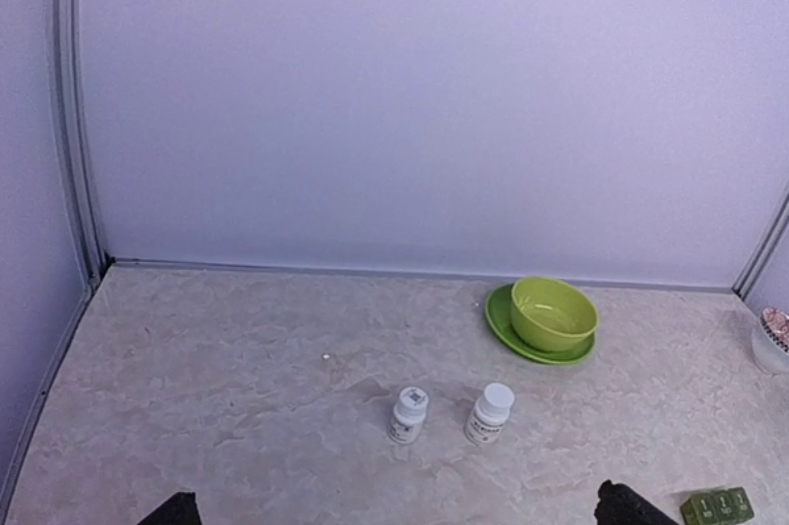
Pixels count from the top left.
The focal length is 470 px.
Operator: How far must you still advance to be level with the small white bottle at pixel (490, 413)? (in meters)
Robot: 0.247 meters
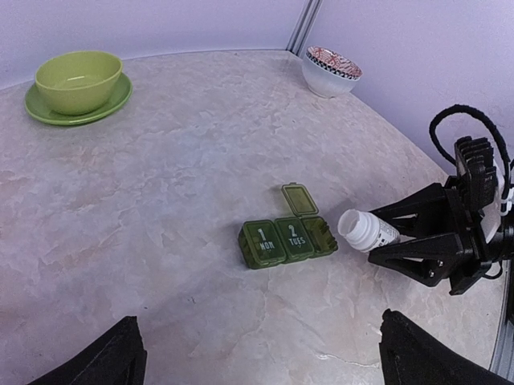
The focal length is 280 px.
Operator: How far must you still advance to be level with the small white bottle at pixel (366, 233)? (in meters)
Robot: 0.119 meters
